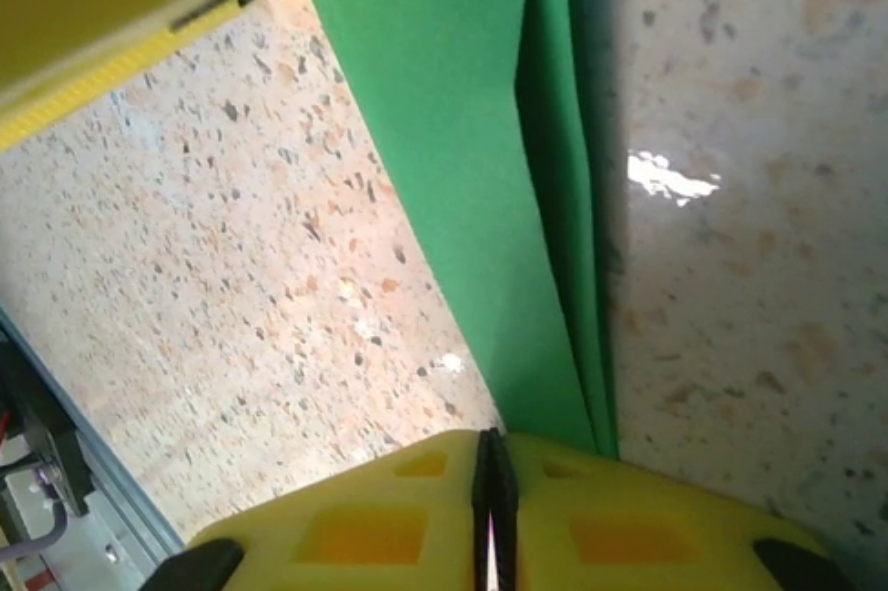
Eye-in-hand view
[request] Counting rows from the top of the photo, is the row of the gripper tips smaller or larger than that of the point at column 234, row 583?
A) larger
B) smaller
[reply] B
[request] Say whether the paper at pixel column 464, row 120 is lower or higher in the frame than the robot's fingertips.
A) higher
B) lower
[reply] A
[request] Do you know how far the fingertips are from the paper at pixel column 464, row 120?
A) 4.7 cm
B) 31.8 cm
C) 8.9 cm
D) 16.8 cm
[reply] A
